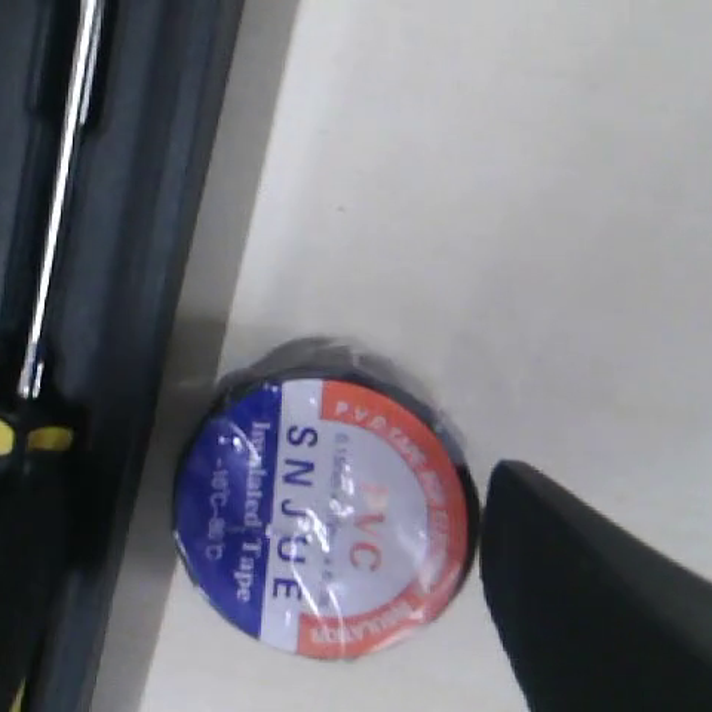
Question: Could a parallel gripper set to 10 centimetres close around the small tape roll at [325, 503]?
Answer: Yes.

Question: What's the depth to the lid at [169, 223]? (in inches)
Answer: 4.2

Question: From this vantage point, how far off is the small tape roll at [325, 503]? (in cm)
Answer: 11.7

